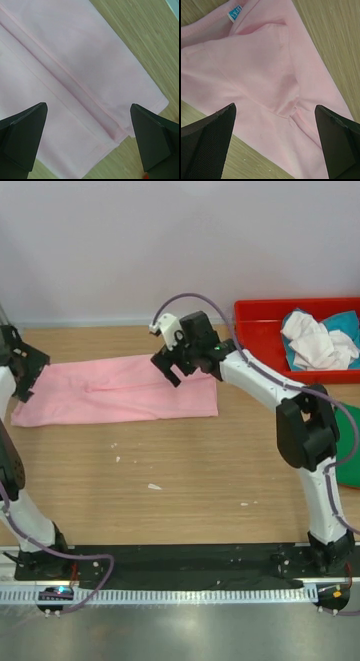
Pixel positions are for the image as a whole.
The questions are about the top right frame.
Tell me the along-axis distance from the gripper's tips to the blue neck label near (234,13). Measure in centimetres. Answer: 13.3 cm.
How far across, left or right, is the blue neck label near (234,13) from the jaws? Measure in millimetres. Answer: Left by 59 mm.
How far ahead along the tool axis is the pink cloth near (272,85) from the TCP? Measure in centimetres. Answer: 9.8 cm.
